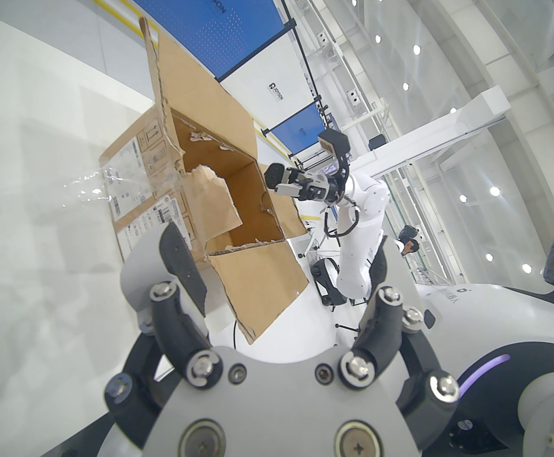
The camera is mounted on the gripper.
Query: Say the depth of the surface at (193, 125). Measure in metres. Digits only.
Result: 0.36
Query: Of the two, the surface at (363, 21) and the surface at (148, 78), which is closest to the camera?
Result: surface at (148, 78)
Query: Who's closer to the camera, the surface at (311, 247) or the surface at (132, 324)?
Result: surface at (132, 324)
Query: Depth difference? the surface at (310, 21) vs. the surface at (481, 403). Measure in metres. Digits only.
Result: 4.64
